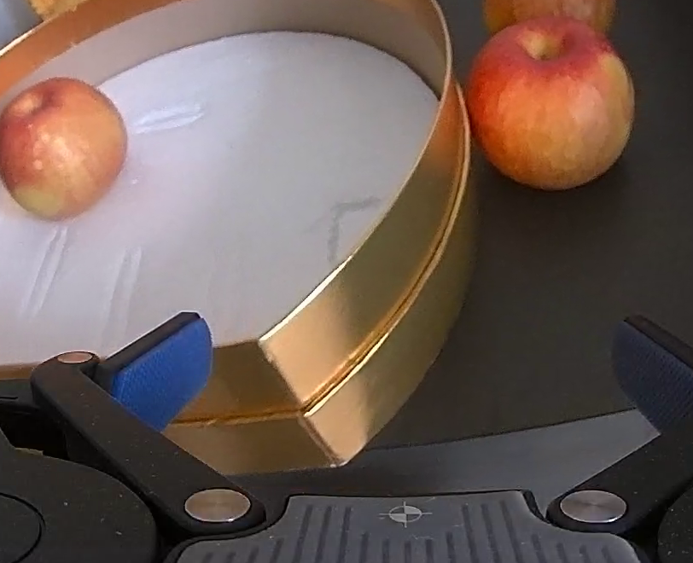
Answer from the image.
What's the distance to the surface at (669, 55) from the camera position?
approximately 33.2 cm
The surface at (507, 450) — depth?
approximately 24.1 cm
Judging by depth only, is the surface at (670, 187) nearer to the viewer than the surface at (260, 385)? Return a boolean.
false
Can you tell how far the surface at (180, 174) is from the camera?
approximately 35.2 cm
